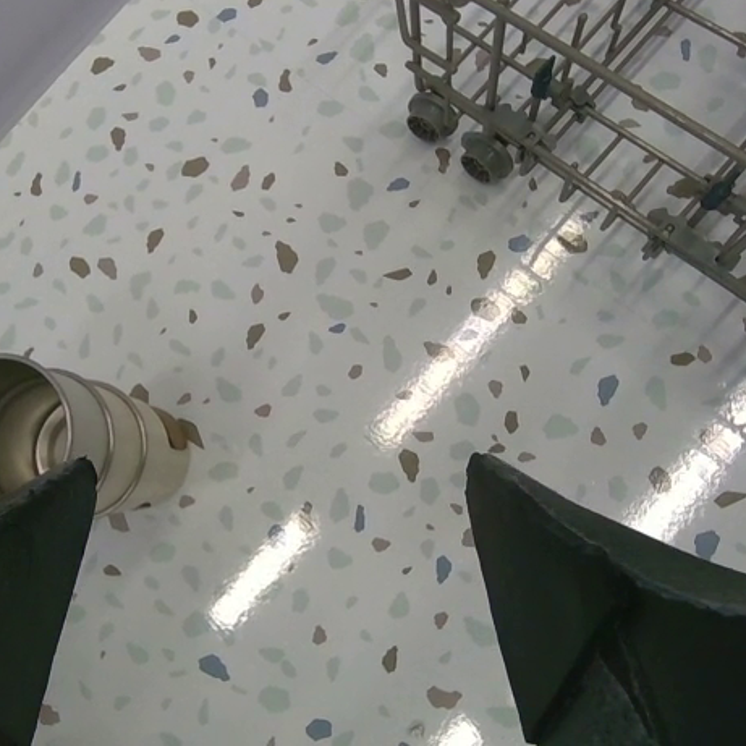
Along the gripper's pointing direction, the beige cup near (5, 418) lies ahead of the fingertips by 5 in.
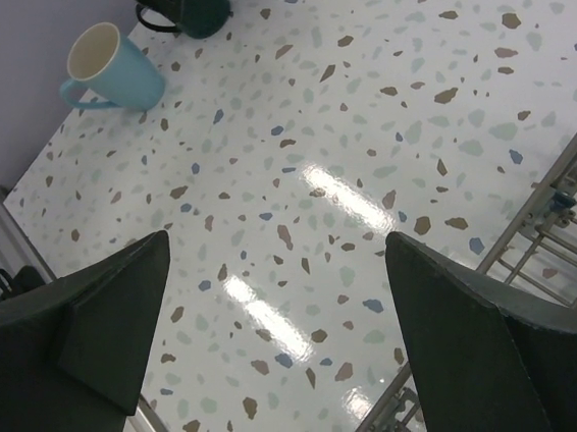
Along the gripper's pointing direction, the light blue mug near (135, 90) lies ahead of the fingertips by 14 in.
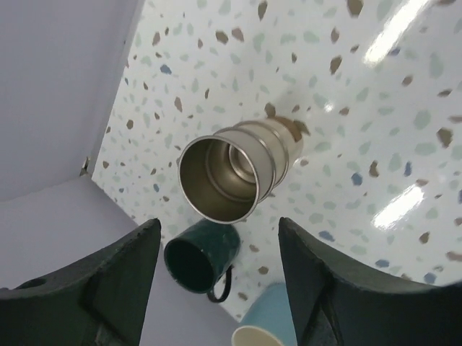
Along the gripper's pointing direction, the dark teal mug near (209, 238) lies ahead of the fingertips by 5 in.
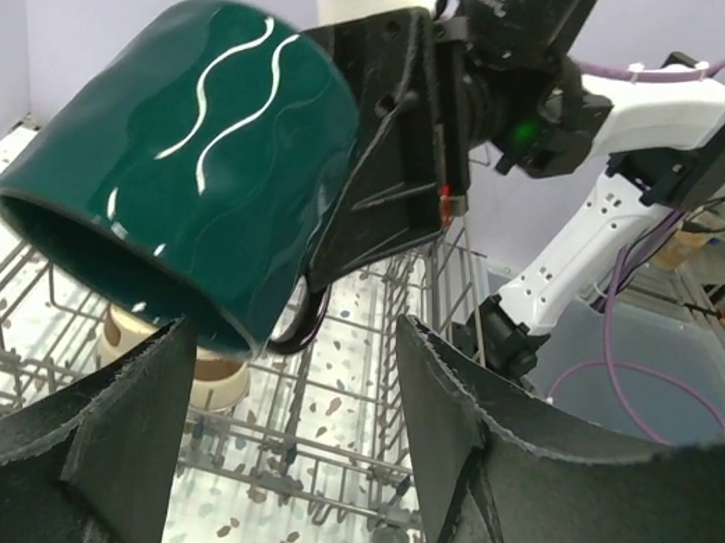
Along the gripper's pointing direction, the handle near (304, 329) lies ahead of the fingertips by 1 in.
